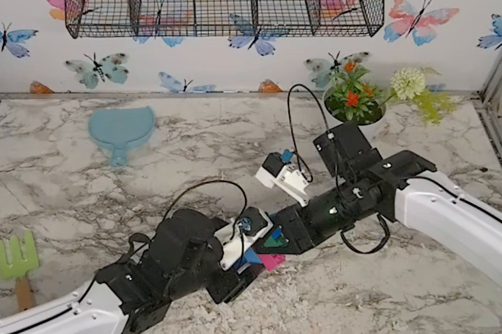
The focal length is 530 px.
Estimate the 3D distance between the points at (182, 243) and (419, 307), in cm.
52.2
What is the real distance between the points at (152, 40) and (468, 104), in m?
0.744
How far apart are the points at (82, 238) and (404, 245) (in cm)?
60.9
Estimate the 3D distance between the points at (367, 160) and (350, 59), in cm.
56.5
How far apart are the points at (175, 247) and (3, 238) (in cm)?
52.6
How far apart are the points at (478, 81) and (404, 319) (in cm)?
63.6
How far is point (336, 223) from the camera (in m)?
0.722
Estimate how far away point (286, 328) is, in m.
0.890
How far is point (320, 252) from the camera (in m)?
0.979
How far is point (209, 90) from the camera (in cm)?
127.8
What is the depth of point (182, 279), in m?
0.672
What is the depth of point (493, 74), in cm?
121.0
